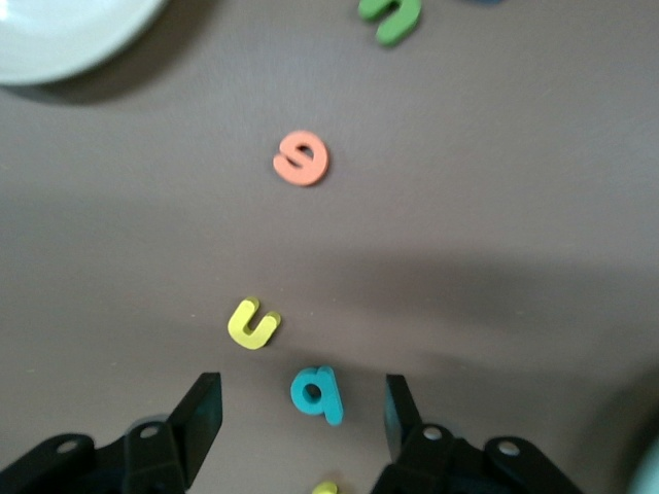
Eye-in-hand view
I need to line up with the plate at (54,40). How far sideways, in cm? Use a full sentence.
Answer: For the fingers to line up with the plate at (54,40), the hand should shift 13.2 centimetres left.
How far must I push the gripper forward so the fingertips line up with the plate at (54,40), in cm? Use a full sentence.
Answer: Along where the gripper points, the separation between its tips and the plate at (54,40) is 6.1 centimetres.
